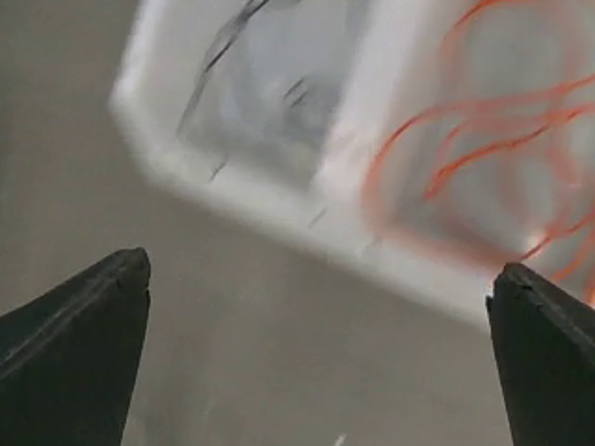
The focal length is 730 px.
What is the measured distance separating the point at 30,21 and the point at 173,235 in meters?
0.170

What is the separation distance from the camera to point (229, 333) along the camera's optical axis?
1.367 feet

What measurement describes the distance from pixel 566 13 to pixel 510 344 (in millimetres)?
241

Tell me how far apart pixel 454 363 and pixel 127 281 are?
10.23 inches

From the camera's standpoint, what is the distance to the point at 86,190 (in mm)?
452

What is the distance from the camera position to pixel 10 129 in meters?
0.474

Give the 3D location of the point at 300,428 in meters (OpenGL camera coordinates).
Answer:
(0.002, -0.111, -0.403)

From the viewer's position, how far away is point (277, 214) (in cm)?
35.0

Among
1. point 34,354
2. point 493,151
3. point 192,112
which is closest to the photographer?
point 34,354

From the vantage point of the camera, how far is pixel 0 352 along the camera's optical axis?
9.5 cm

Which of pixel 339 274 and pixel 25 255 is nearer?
pixel 339 274

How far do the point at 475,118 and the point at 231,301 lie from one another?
170 millimetres

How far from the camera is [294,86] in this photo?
15.16 inches

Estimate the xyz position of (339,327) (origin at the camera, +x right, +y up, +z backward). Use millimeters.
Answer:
(22, -55, -389)

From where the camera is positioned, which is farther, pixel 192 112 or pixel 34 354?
pixel 192 112

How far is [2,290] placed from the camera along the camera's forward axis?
486 mm

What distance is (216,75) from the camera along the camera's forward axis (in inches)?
15.79

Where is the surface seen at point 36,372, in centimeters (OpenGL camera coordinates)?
(-3.4, -1.9, -9.7)

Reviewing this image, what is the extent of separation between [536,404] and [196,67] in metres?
0.303

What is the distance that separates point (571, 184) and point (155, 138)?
8.10 inches

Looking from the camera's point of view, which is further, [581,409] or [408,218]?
[408,218]

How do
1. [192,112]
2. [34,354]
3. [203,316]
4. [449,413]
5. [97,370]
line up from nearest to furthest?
[34,354] < [97,370] < [449,413] < [192,112] < [203,316]

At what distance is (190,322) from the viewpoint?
427mm
